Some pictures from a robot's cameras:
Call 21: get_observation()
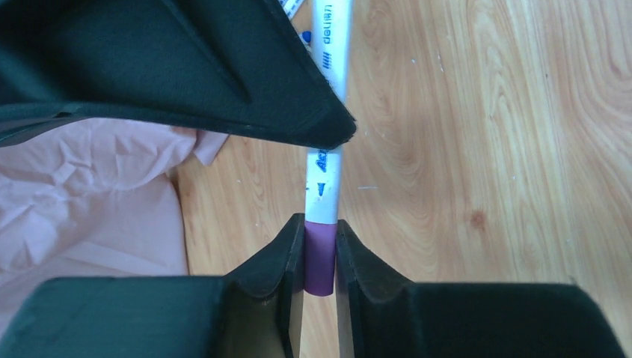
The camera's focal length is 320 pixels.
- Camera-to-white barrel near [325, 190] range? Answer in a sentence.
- The white barrel near [325, 190] is at a depth of 4.6 inches.
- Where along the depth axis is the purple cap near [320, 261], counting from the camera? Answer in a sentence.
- From where the picture was taken, the purple cap near [320, 261] is about 4.8 inches away.
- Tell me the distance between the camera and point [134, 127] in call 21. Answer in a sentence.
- Measured from the camera, point [134, 127] in call 21 is 15.2 inches away.
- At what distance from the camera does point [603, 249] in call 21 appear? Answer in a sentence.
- The z-distance from the camera to point [603, 249] in call 21 is 8.5 inches.
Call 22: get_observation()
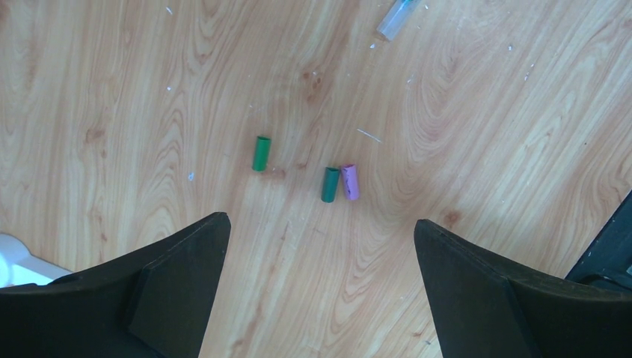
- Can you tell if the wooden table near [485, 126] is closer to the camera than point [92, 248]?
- yes
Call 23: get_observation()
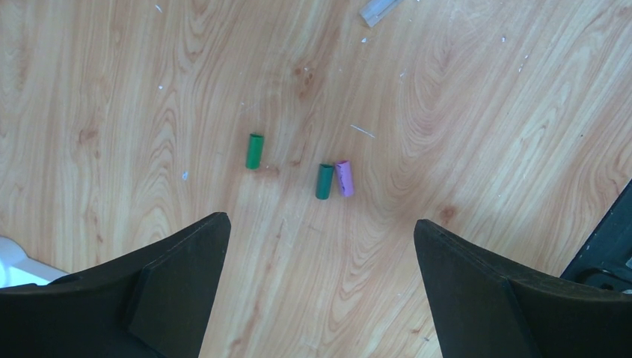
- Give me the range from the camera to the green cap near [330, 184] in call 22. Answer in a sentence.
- Measured from the camera, the green cap near [330, 184] in call 22 is 11.2 inches away.
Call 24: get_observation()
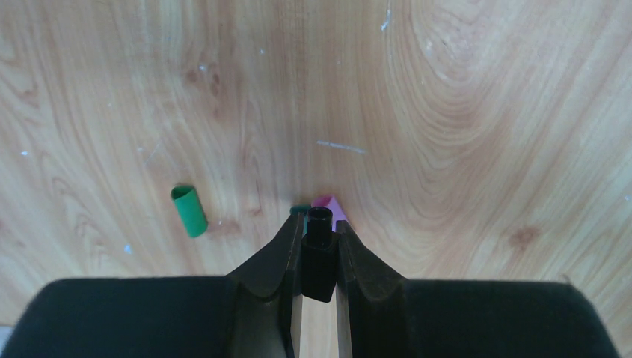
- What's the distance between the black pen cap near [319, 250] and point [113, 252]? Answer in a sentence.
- The estimated distance from point [113, 252] to the black pen cap near [319, 250] is 7.6 inches.
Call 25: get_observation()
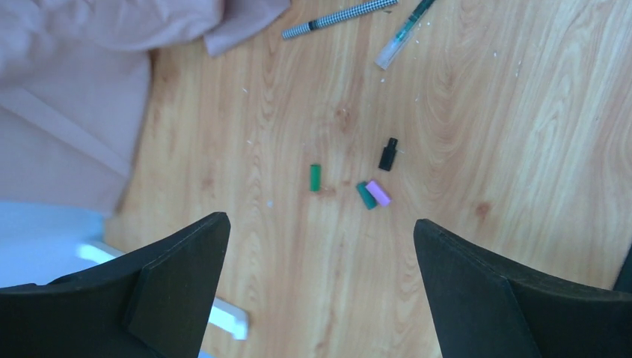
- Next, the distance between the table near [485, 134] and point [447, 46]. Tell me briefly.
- From the table near [485, 134] to point [447, 46] it is 3.5 inches.
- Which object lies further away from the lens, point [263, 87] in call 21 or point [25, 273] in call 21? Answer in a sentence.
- Of the two, point [263, 87] in call 21 and point [25, 273] in call 21, the farther is point [25, 273] in call 21.
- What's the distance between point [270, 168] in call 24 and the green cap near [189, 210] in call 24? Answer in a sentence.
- The actual distance between point [270, 168] in call 24 and the green cap near [189, 210] in call 24 is close to 2.2 inches.
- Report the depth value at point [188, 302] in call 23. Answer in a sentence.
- Point [188, 302] in call 23 lies at roughly 4.2 inches from the camera.
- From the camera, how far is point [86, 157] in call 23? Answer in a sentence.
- The range from the camera to point [86, 157] in call 23 is 12.8 inches.
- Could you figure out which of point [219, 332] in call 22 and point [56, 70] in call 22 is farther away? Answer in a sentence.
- From the camera's viewpoint, the farther of point [219, 332] in call 22 and point [56, 70] in call 22 is point [219, 332] in call 22.
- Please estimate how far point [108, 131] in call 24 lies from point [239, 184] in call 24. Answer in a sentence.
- The vector from point [108, 131] in call 24 to point [239, 184] in call 24 has a length of 2.9 inches.
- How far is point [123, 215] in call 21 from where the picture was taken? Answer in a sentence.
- The picture puts point [123, 215] in call 21 at a depth of 19.5 inches.
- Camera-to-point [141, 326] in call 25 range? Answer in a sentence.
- Looking through the camera, point [141, 326] in call 25 is about 3.2 inches away.
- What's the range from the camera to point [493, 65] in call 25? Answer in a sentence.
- Along the camera's viewing axis, point [493, 65] in call 25 is 11.2 inches out.
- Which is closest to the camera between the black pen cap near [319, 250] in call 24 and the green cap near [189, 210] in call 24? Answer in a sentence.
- Of the black pen cap near [319, 250] in call 24 and the green cap near [189, 210] in call 24, the lower depth value goes to the black pen cap.
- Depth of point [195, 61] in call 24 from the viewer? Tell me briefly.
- Point [195, 61] in call 24 is at a depth of 5.4 inches.
